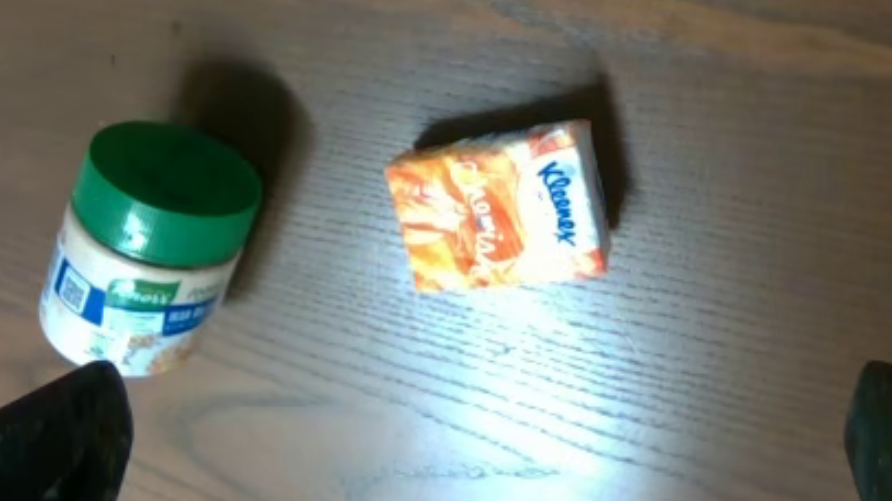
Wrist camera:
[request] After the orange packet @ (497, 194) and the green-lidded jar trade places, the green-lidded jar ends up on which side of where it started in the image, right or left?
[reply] Right.
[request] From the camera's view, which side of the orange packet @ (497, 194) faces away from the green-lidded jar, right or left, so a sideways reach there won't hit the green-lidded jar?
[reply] Right.
